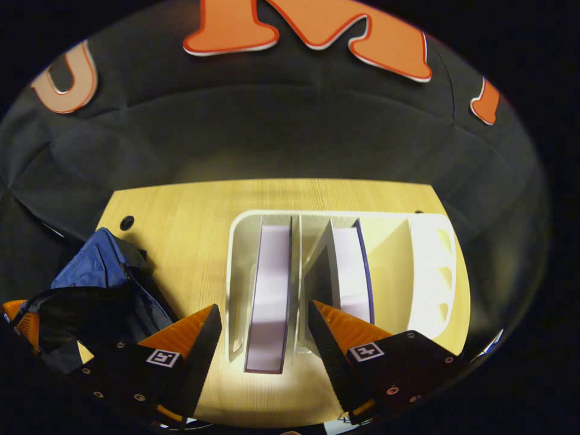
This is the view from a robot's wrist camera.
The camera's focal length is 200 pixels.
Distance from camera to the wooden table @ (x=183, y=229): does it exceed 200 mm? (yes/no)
yes

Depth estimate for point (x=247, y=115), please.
299 mm

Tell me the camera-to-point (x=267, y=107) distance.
285 mm

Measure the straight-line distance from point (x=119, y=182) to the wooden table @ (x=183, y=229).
280 mm

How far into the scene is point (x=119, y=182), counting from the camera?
399 mm

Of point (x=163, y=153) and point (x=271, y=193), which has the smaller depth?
point (x=163, y=153)

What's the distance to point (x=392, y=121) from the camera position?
302 mm

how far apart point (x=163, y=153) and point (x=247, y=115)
228 mm

